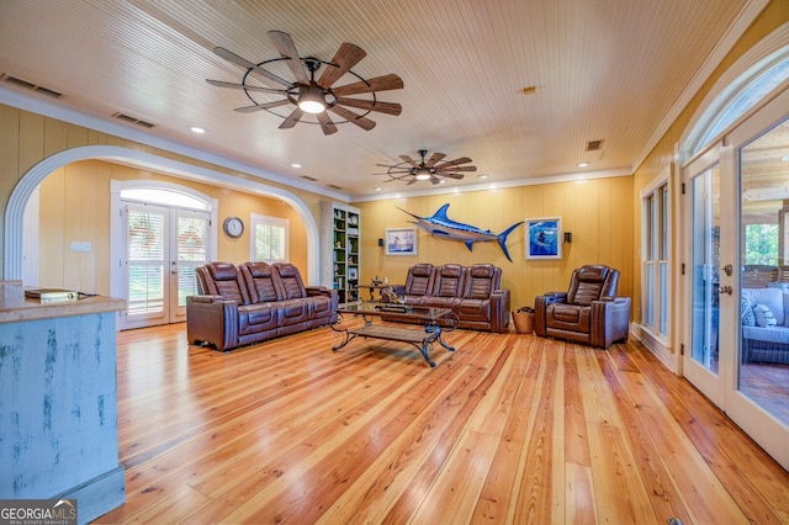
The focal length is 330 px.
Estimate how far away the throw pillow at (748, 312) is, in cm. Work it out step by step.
Endpoints: (744, 295), (747, 325)
Physical span ~ 20.5 cm
Span in the image = sqrt((747 - 744)**2 + (325 - 295)**2) = 30 px
Depth = focal length * physical span / span in the image = 330 * 20.5 / 30 = 225.5 cm
